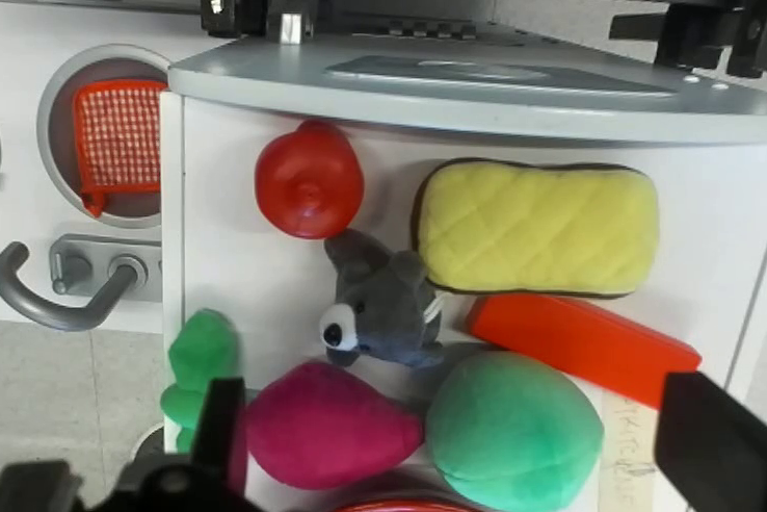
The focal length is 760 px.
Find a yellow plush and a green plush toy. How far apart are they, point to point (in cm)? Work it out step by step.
Yellow plush: pixel (524, 227), depth: about 26.5 cm
Green plush toy: pixel (510, 419), depth: about 28.6 cm
Difference across the image: about 6.9 cm
Depth difference = 28.6 - 26.5 = 2.1 cm
Total distance = sqrt(difference across the image^2 + depth difference^2) = sqrt(6.9^2 + 2.1^2) = 7.2 cm
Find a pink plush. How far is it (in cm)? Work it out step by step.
Pixel: (331, 433)
Opposite edges: (263, 390), (379, 471)
Size in pixels = sqrt((379 - 263)^2 + (471 - 390)^2) = 141 px
Actual size: about 5.9 cm
Distance = focal length * actual size / size in pixels = 760 * 5.9 / 141 = 31.8 cm
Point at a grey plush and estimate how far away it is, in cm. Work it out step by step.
Pixel: (386, 292)
Opposite edges: (336, 297), (435, 299)
Size in pixels = sqrt((435 - 336)^2 + (299 - 297)^2) = 99 px
Actual size: about 3.7 cm
Distance = focal length * actual size / size in pixels = 760 * 3.7 / 99 = 28.4 cm
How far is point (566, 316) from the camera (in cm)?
31.2
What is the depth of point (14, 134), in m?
0.699
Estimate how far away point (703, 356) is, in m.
0.327
